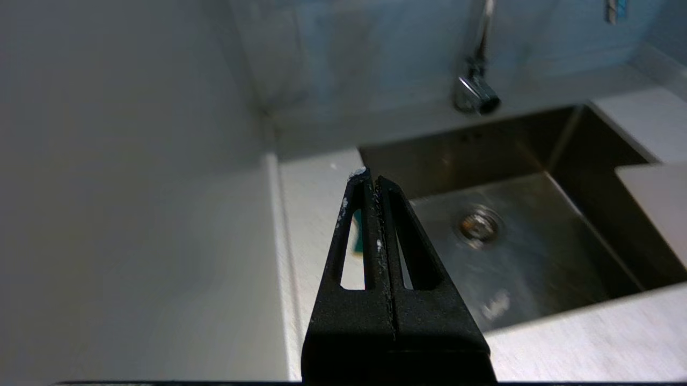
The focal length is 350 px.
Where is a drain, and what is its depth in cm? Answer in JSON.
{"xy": [478, 224], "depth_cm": 83.2}
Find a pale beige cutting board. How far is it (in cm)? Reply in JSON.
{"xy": [655, 183], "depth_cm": 58.1}
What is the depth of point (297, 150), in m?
0.668
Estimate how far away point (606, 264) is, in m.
0.726
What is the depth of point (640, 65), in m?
0.790
